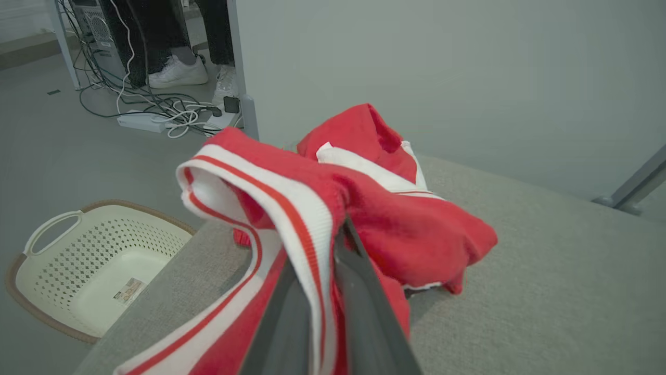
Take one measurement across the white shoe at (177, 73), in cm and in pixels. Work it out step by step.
True size ≈ 13.7 cm
Endpoints: (176, 56), (179, 85)
Size in the image = √((179 - 176)² + (85 - 56)²) = 29 px
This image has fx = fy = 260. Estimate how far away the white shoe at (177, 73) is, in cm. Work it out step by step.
Distance = focal length × true size / size in the image = 260 × 13.7 / 29 = 122.8 cm
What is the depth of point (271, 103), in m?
0.728
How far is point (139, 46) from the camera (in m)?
1.044
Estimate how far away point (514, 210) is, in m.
0.284
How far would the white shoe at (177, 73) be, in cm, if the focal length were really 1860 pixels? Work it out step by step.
Distance = focal length × true size / size in the image = 1860 × 13.7 / 29 = 878.7 cm
